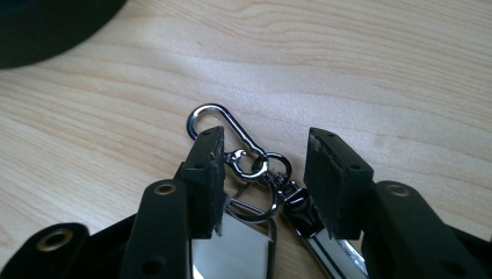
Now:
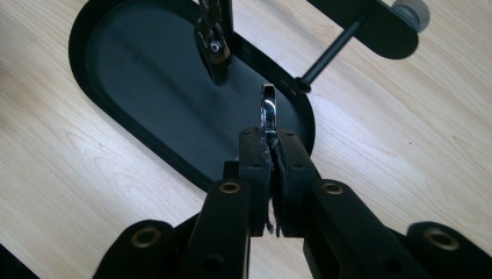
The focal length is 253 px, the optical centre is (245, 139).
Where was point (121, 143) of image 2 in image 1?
out of view
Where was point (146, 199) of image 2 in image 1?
out of view
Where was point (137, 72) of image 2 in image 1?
out of view
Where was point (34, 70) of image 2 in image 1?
out of view
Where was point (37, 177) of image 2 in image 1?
out of view
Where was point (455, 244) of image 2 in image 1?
on the gripper
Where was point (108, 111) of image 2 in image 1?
out of view
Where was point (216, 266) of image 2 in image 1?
on the gripper
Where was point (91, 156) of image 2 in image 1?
out of view
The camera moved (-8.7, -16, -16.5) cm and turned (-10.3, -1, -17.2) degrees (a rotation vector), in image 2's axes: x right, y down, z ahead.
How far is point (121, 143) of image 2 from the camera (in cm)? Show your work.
Match in image 1: out of view, so can't triangulate
Depth ~ 29.1 cm
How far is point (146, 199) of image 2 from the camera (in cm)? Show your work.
Match in image 1: out of view, so can't triangulate
Depth ~ 28.6 cm
